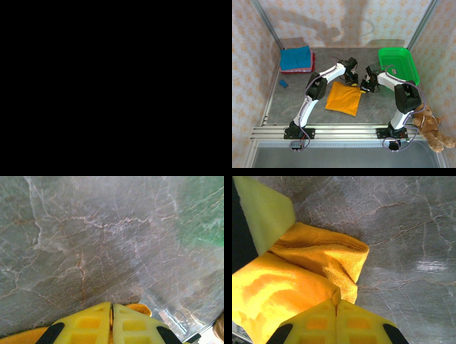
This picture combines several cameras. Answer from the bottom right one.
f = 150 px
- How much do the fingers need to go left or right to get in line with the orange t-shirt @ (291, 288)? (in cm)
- Seen from the wrist camera, the orange t-shirt @ (291, 288) is offset from the fingertips by 3.9 cm left.
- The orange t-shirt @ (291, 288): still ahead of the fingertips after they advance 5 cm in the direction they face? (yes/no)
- No.
